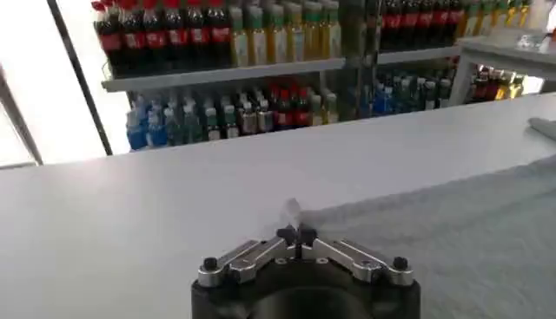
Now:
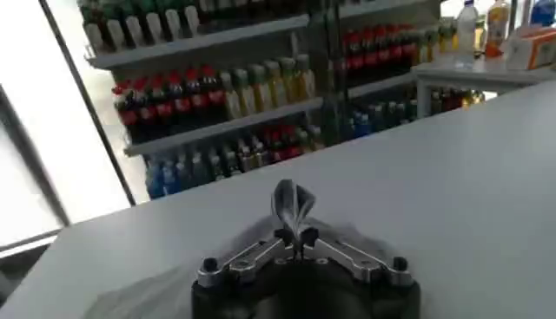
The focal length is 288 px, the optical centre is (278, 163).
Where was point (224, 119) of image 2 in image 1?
[227, 65]
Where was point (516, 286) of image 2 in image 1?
out of view
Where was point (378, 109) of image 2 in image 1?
[405, 83]
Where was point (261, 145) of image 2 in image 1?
[265, 103]
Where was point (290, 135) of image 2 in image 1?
[301, 97]
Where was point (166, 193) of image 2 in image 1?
[149, 143]
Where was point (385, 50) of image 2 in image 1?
[428, 13]
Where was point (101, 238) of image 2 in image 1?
[8, 209]
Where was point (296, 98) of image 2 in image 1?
[316, 54]
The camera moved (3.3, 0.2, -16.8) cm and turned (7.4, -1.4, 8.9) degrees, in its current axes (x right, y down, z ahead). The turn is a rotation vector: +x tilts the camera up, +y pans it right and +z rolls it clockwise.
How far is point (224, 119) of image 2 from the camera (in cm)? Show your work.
In image 1: (227, 65)
Lens distortion: small
With the camera's turn undone = (227, 65) rotated by (-7.4, 1.4, -8.9) degrees = (225, 113)
Disparity in y = 113 − 119 = -6 px, too small to triangulate
Depth ≈ 126.9 cm
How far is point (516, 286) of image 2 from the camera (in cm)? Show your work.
In image 1: out of view, so can't triangulate
Depth ≈ 23.8 cm
